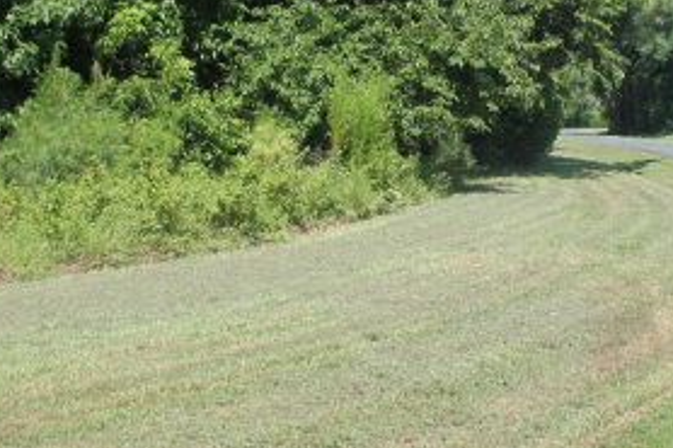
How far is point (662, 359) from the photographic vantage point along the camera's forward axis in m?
7.93

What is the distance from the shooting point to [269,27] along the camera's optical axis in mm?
18955

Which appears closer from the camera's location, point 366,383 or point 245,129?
point 366,383

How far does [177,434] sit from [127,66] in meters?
12.5

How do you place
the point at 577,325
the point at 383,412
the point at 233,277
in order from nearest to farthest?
the point at 383,412 < the point at 577,325 < the point at 233,277

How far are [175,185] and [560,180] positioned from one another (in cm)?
1190

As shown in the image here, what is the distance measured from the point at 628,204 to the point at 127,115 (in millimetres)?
7893

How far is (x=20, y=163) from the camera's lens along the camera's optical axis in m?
13.5

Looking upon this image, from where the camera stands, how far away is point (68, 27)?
56.3 feet

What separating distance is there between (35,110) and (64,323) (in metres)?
6.65

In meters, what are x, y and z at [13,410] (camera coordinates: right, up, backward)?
(-1.75, -1.01, -6.65)

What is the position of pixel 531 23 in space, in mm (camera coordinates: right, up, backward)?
(3814, 3942, -22227)

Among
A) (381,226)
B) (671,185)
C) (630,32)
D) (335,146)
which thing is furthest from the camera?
(630,32)

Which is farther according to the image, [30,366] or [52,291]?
[52,291]

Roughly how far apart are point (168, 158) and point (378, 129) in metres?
4.28

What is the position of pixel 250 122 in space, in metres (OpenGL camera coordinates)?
(-1.34, 1.61, -18.41)

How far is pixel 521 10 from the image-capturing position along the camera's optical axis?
23.4m

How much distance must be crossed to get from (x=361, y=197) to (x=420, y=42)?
4209mm

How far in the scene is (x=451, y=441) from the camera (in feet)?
20.1

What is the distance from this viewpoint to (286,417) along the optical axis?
6514 mm

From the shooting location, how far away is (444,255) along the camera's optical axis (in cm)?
1224

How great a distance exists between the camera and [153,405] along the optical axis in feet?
22.1

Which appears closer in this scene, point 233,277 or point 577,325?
point 577,325
